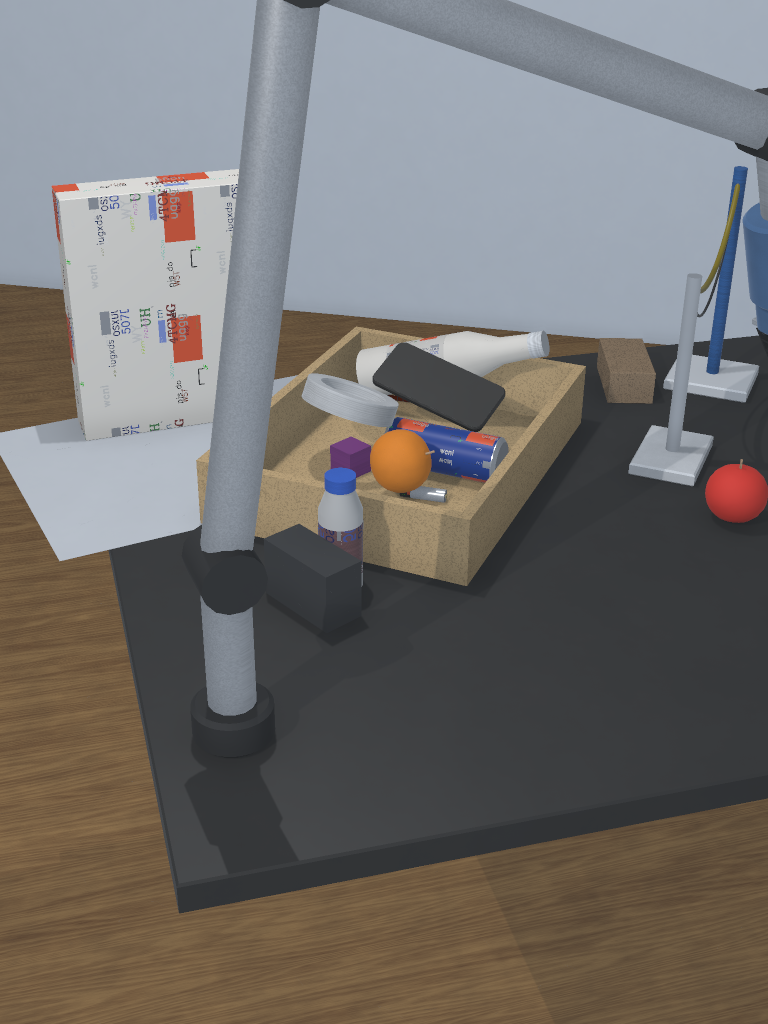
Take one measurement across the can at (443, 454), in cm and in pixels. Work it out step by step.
True size ~ 5.1 cm
Opposite edges: (440, 472), (449, 427)
Size in the image = sqrt((449 - 440)**2 + (472 - 427)**2) = 46 px
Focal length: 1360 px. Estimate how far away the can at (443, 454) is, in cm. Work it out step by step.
Depth = focal length * true size / size in the image = 1360 * 5.1 / 46 = 150.8 cm
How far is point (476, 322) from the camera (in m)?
3.989
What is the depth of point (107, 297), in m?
1.524
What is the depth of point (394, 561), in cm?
135.5
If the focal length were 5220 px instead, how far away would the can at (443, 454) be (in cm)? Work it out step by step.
Depth = focal length * true size / size in the image = 5220 * 5.1 / 46 = 578.7 cm
